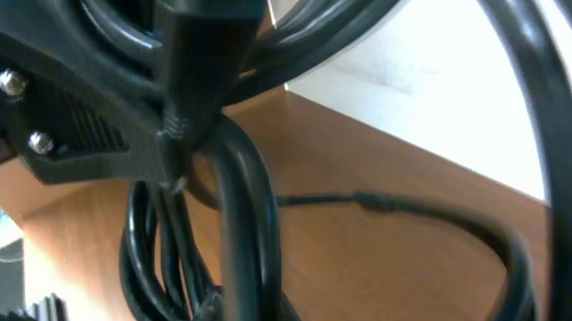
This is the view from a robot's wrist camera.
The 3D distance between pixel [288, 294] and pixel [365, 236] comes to 6 in.
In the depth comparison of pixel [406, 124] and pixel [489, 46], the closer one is pixel [489, 46].
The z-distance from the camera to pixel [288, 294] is 22 in.
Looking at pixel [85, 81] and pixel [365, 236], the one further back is pixel [365, 236].
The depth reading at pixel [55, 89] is 4 in.
